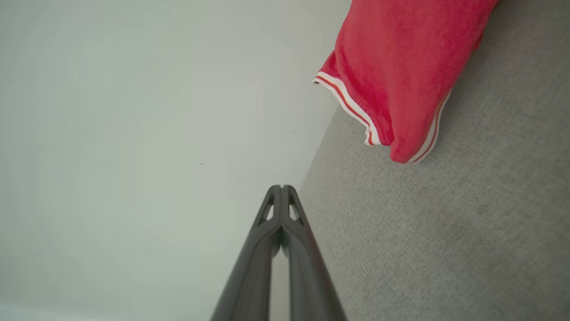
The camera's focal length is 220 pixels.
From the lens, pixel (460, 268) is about 12.8 centimeters away.
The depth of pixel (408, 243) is 16.7 centimeters.
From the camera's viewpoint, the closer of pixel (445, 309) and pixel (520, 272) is pixel (520, 272).
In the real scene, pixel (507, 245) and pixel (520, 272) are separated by 1.4 centimeters, point to point.
